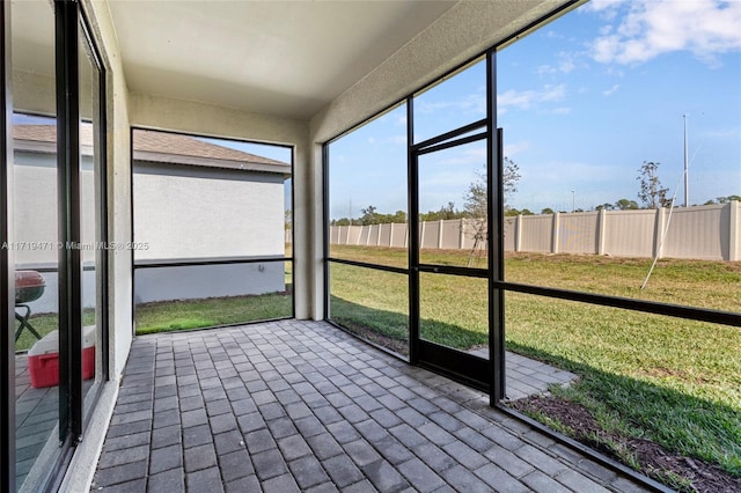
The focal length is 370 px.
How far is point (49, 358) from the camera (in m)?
1.56
